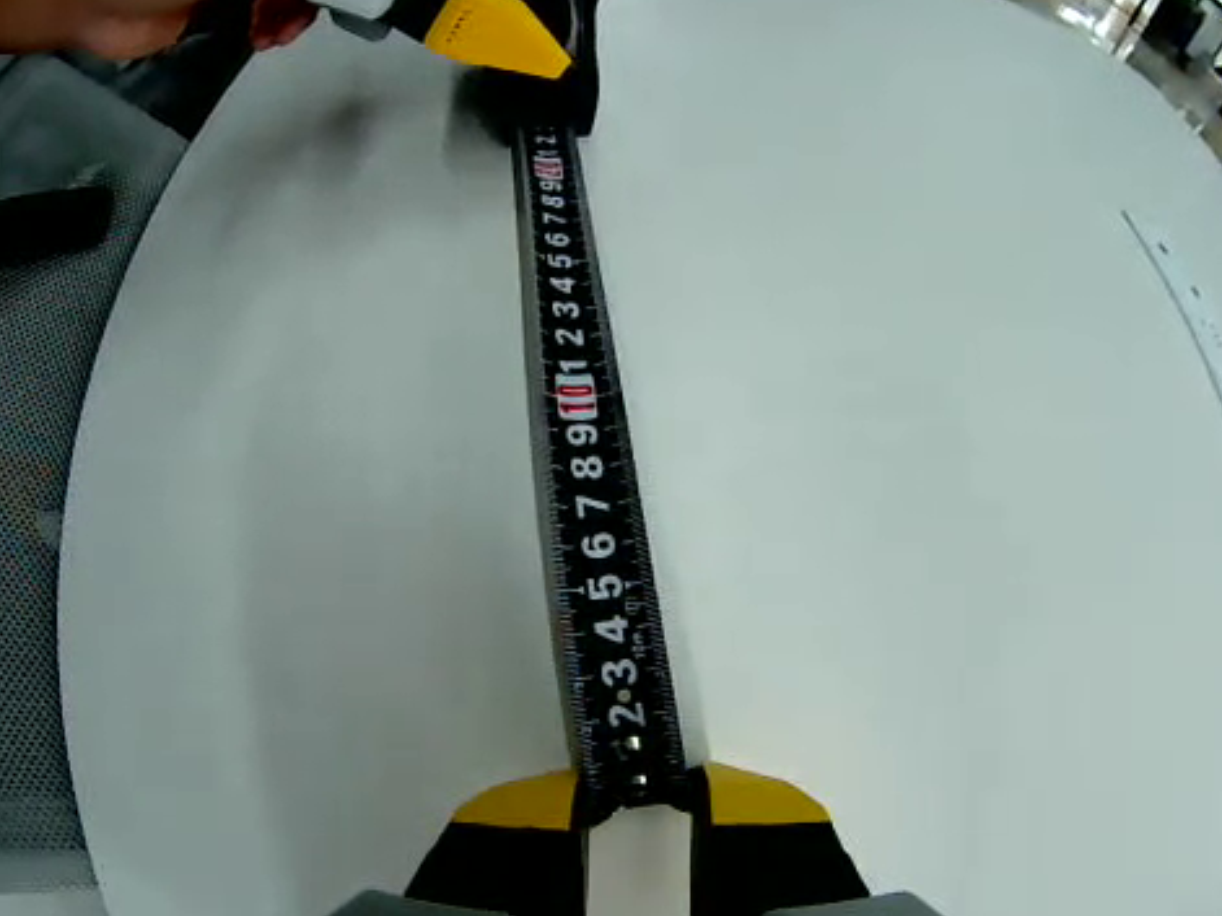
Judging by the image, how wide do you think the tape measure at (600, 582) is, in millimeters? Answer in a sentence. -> A grasp on the tape measure at (600, 582) requires a jaw opening of about 21 millimeters.
